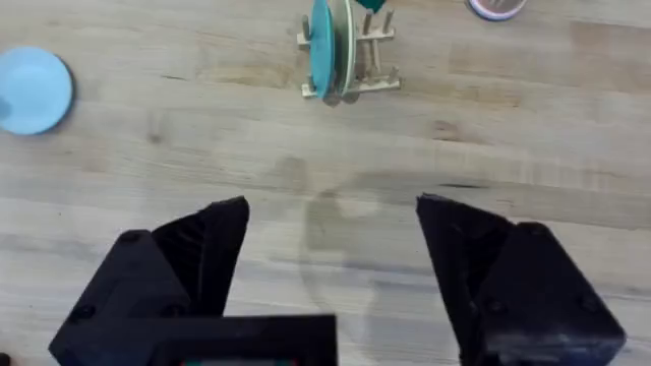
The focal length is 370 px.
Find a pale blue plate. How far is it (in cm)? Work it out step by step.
Location: (33, 89)
Opposite edges: (38, 48), (38, 133)
Size in the image = 133 - 48 = 85 px
Real size ~ 11.3 cm
Distance = focal length * real size / size in the image = 370 * 11.3 / 85 = 49.2 cm
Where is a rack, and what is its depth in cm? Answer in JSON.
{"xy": [348, 59], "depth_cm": 38.5}
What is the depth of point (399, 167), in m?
0.488
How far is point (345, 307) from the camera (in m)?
0.480
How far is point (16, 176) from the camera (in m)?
0.484
